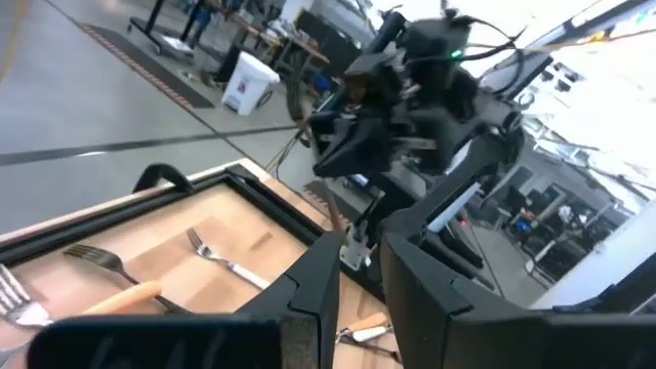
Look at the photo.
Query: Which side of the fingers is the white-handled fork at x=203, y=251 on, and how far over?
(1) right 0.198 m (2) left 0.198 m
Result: 2
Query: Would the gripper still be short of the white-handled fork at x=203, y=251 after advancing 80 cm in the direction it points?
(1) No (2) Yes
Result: 1
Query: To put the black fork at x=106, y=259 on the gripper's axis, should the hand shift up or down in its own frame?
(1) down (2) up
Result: 1
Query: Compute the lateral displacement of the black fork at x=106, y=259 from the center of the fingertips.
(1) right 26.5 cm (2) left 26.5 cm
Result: 2
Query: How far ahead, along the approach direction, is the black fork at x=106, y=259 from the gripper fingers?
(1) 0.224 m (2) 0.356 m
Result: 1
